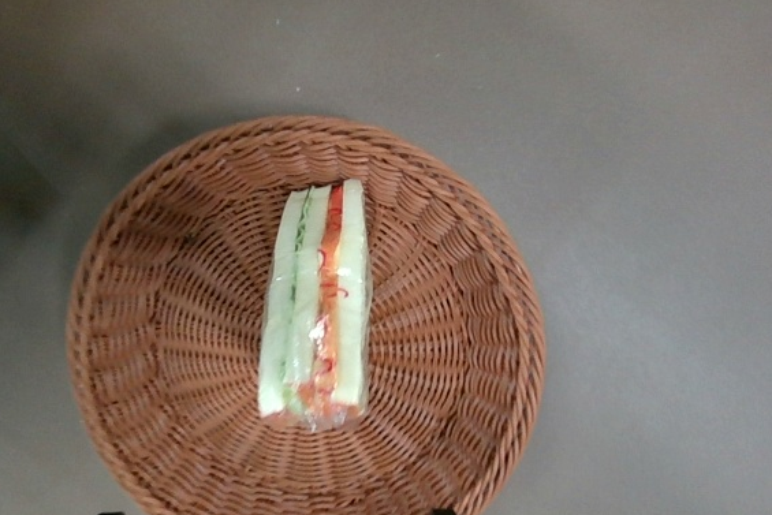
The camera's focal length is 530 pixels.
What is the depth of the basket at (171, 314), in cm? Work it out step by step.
Real size ≈ 28.6 cm
Opposite edges: (113, 473), (498, 219)
Apparent size = √((498 − 113)² + (473 − 219)²) = 461 px
Distance = focal length × real size / apparent size = 530 × 28.6 / 461 = 32.9 cm
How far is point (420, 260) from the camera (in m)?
0.342
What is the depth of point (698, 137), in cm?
32.8
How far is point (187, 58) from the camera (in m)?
0.341
